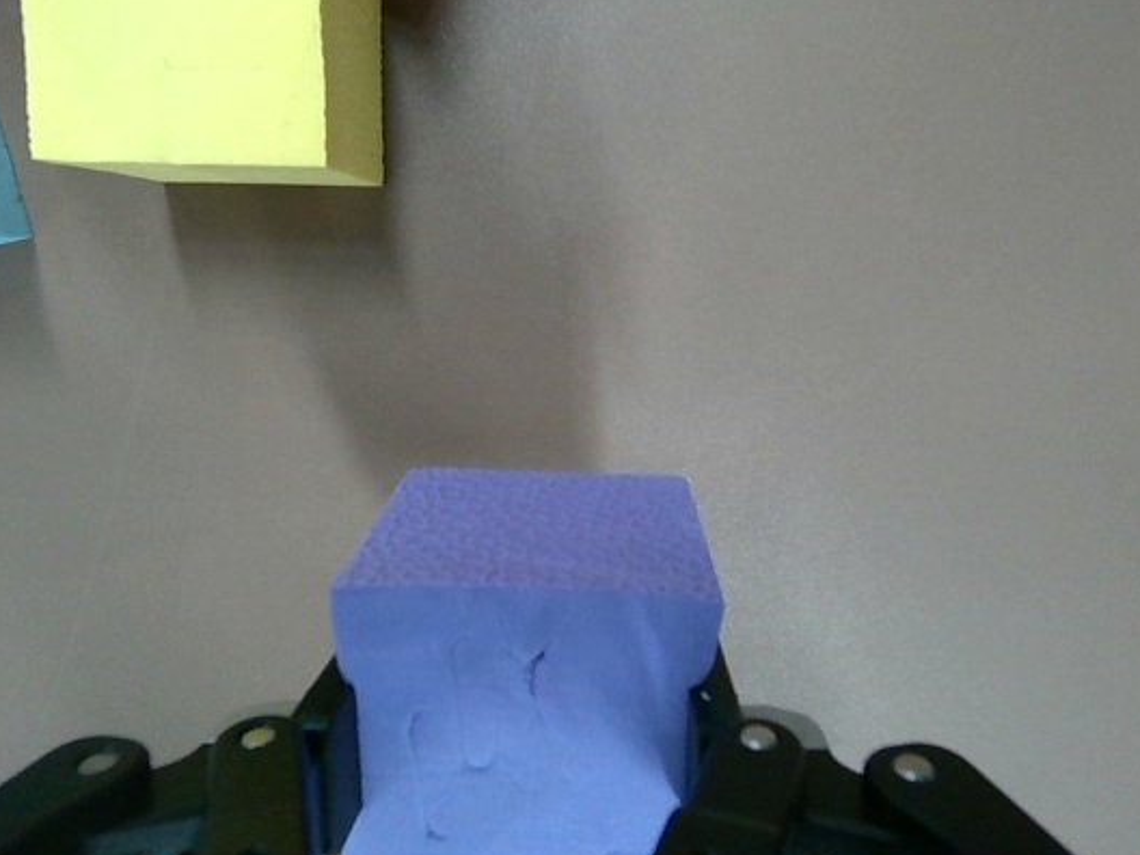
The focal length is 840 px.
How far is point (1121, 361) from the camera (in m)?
0.25
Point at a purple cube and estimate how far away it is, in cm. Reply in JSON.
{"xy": [530, 702], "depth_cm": 12.7}
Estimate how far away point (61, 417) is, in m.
0.24
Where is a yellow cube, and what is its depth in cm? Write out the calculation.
Pixel: (193, 20)
Edge pixels: (23, 15), (381, 23)
Size in pixels = √((381 - 23)² + (23 - 15)²) = 358 px
Physical size ≈ 8.0 cm
Distance = focal length · physical size / size in pixels = 840 · 8.0 / 358 = 18.8 cm
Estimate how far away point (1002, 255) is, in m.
0.24
